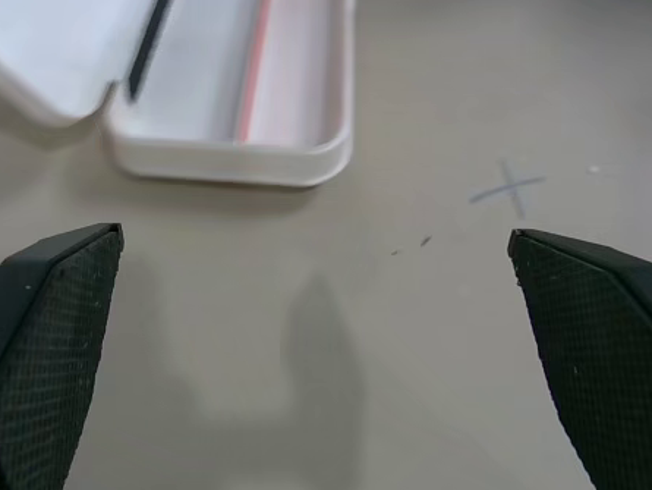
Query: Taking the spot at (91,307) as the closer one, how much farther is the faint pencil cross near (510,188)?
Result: about 144 mm
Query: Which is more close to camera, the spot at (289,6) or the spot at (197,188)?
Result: the spot at (197,188)
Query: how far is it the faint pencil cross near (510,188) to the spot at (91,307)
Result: about 182 mm
